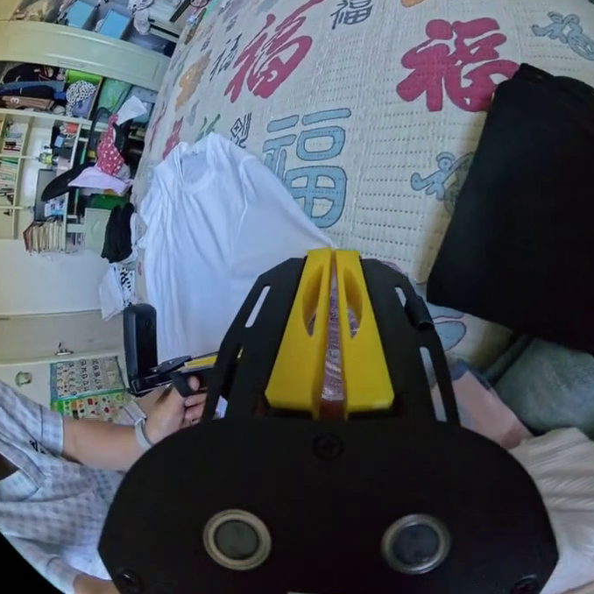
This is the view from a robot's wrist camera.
**which one closer to camera, the spot at pixel (200, 166) or the spot at pixel (185, 74)?
a: the spot at pixel (185, 74)
b: the spot at pixel (200, 166)**
b

**From the camera, how far is the spot at pixel (346, 136)?
a: 7.2 inches
b: 4.3 inches
c: 12.0 inches**
a

**camera to the spot at pixel (196, 433) distance pls
a: 1.3 inches
b: 2.1 inches**
b

**How far is it from the spot at pixel (227, 353) over to the spot at pixel (196, 433)?
a: 3.2 inches
b: 1.9 inches
c: 1.1 inches**
c

